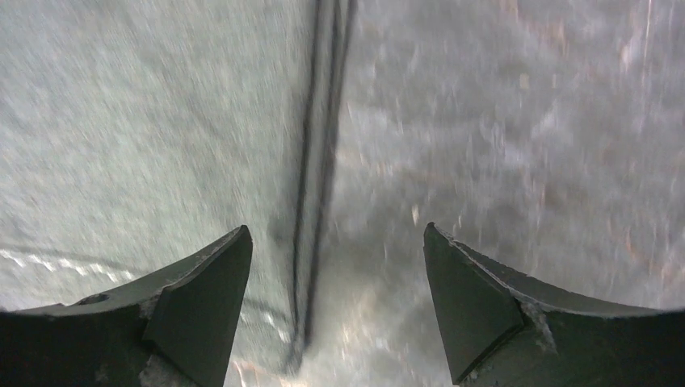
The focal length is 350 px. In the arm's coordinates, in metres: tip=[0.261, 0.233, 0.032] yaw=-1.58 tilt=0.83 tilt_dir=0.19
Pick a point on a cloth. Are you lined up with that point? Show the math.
Cloth: at (167, 102)
Going straight down, the gripper lands at: (347, 224)
Offset right in the picture ≈ -0.099 m
Offset up in the picture ≈ 0.063 m
Picture right, in the arm's axes = (cos(yaw), sin(yaw)) = (cos(-1.58), sin(-1.58)) = (-0.009, -1.000)
Picture up, in the arm's axes = (-sin(yaw), cos(yaw)) = (1.000, -0.009)
Move = offset right × picture right + offset up × picture up = -0.099 × (-0.009, -1.000) + 0.063 × (1.000, -0.009) = (0.064, 0.098) m
New position = tip + move = (0.261, 0.233) + (0.064, 0.098) = (0.325, 0.331) m
Distance to move = √(0.064² + 0.098²) = 0.117 m
Lined up (within 0.02 m)? 0.117 ≥ 0.02, so no
